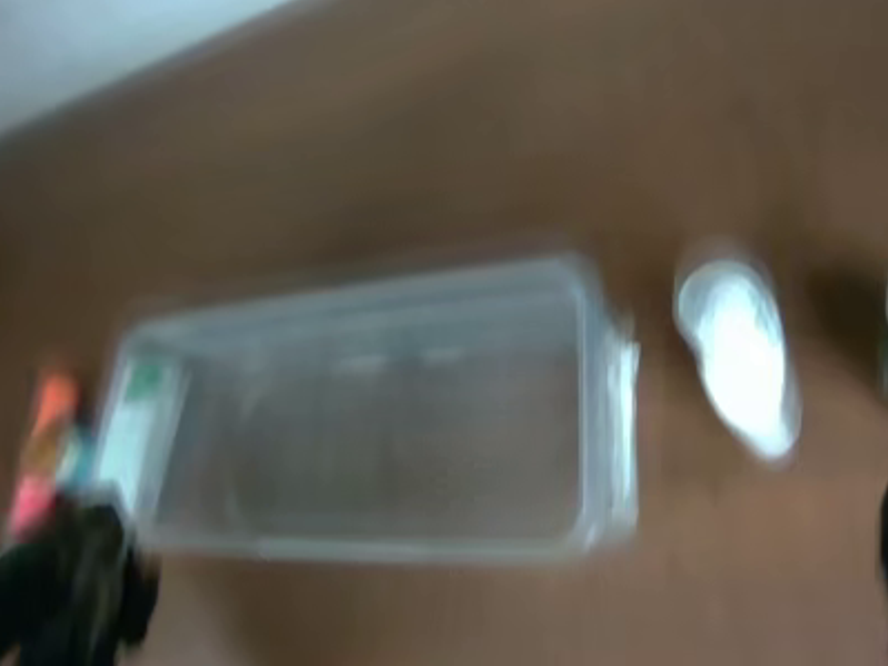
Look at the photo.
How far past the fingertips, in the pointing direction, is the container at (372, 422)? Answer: Something like 31.0 cm.
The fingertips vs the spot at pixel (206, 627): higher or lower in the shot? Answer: The fingertips are higher in the shot.
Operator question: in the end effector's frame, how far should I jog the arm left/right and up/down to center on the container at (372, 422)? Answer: Move 6.9 cm to the left and 21.5 cm down.
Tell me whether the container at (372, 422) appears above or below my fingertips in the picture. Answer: In the picture, the container at (372, 422) is above the fingertips.
